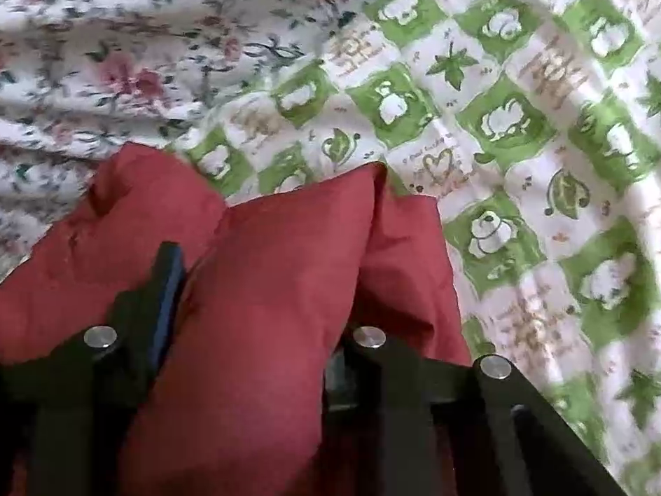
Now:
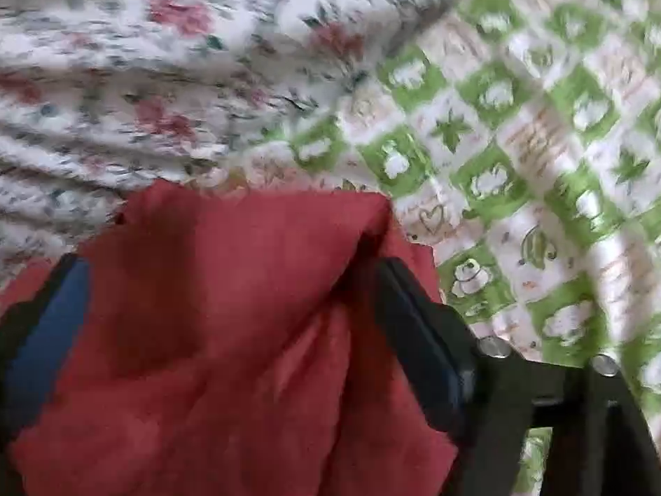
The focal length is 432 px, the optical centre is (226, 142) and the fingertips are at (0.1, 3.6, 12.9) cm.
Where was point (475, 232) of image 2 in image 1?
[491, 179]
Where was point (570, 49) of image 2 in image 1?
out of view
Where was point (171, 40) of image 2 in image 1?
out of view
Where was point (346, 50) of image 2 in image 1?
out of view
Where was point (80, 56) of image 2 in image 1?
[35, 12]
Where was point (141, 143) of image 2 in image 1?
[109, 106]
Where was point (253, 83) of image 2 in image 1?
[226, 30]
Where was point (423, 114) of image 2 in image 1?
[419, 50]
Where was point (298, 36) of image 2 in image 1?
out of view
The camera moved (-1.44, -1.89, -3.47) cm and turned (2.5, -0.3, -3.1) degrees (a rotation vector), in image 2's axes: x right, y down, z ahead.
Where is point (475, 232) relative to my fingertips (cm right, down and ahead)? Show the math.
In image 1: (491, 179)
Lens distortion: too large to triangulate
Depth ~ 21.0 cm
Right of the camera ~ 14.1 cm
Down from the camera ~ 5.1 cm
Offset = (right, down, depth) - fingertips = (14.1, 5.1, 21.0) - (0.1, 3.6, 12.9) = (14.0, 1.5, 8.1) cm
Between the fingers? no
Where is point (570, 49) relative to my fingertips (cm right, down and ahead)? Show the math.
In image 1: out of view, so can't triangulate
Depth ~ 20.5 cm
Right of the camera ~ 21.9 cm
Down from the camera ~ -5.9 cm
Offset = (right, down, depth) - fingertips = (21.9, -5.9, 20.5) - (0.1, 3.6, 12.9) = (21.8, -9.5, 7.6) cm
Between the fingers? no
